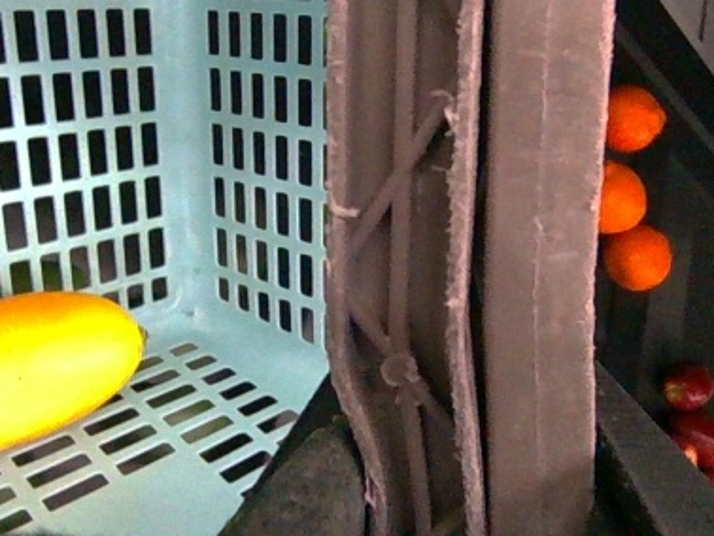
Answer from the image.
- Is it the point at <223, 102> or the point at <554, 414> that's closer to the camera?
- The point at <554, 414> is closer to the camera.
- camera to the point at <573, 485> distance pls
- Estimated at 76mm.
- Depth-wise, the point at <6, 108> or the point at <522, 214>: which comes first?
- The point at <522, 214> is in front.
- Work out how far the point at <554, 414> is from the point at <573, 485>.
- Around 8mm.
